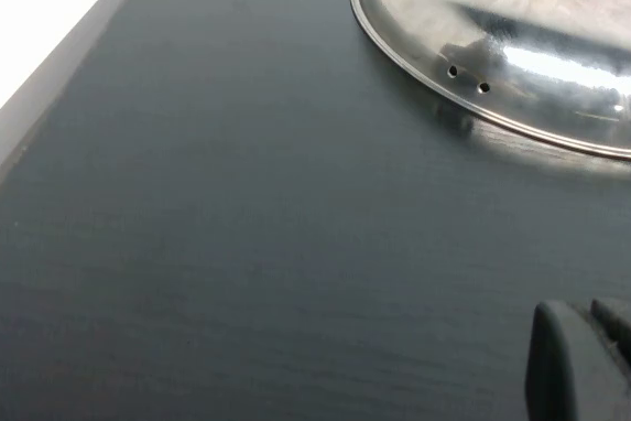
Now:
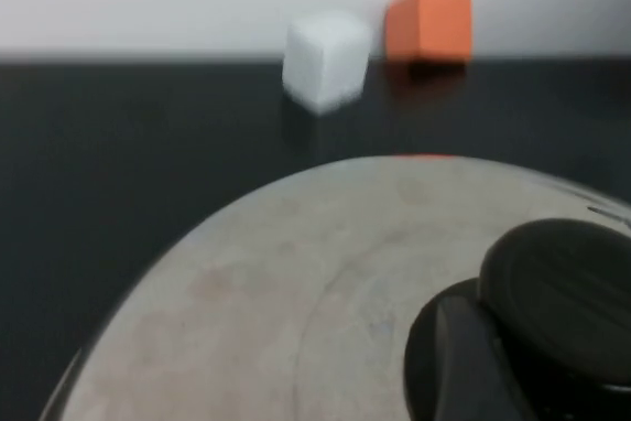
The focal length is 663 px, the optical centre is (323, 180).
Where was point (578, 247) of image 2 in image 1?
out of view
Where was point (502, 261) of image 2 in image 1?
out of view
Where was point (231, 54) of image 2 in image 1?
out of view
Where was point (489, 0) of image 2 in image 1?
out of view
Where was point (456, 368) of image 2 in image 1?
on the gripper
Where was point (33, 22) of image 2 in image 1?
out of view
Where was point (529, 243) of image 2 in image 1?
out of view
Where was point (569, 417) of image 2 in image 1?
on the gripper
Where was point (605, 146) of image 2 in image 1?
out of view
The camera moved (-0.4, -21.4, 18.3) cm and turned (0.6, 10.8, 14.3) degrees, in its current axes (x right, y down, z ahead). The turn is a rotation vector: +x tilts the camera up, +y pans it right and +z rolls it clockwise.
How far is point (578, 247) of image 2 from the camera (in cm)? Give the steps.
Same point in image 1: out of view, so can't triangulate
Depth by eye ≈ 11.7 cm
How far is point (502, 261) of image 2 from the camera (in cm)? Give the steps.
Same point in image 1: out of view, so can't triangulate
Depth by eye ≈ 11.4 cm
